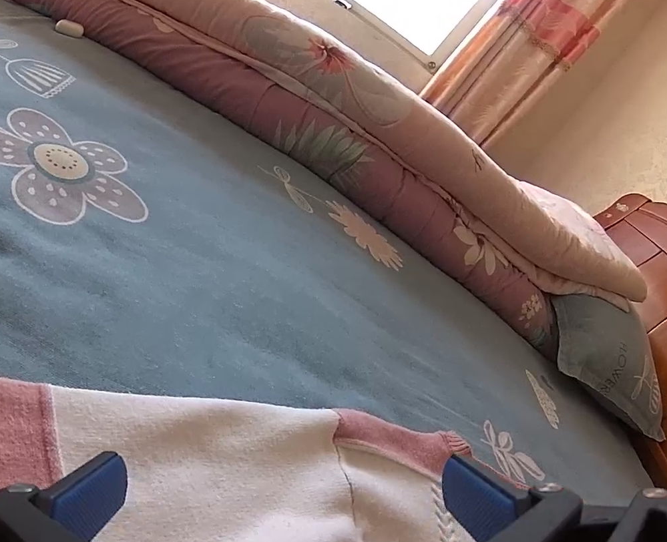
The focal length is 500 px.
From this vantage point, how far off is pixel (314, 165) (mm)? I'd say 855 mm.
What is the distance between pixel (647, 371) and pixel (33, 230), measured point to point (mm)? My estimate is 1201 mm.
Pixel (350, 135) — depth (mm)? The camera is 856 mm from pixel (350, 135).
Depth reading at pixel (33, 230) (mm)? It's roughly 288 mm from the lens.
